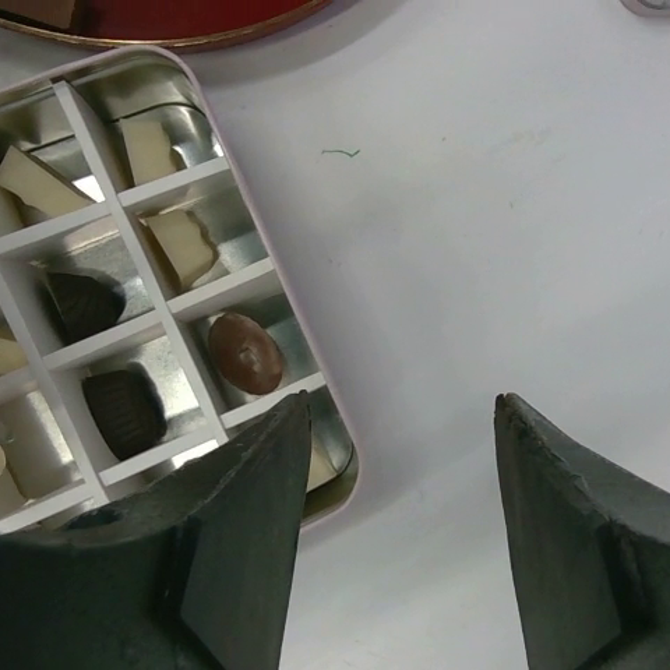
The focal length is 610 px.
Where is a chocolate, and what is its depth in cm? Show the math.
Position in the image: (243, 349)
Endpoints: (223, 377), (267, 333)
Size in pixels = √((267 - 223)² + (377 - 333)²) = 62 px
Physical size ≈ 2.3 cm
Depth = focal length · physical size / size in pixels = 610 · 2.3 / 62 = 22.6 cm
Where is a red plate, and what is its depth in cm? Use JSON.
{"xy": [169, 28], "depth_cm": 25.6}
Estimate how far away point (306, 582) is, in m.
0.267
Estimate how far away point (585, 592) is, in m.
0.075
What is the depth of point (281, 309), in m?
0.259
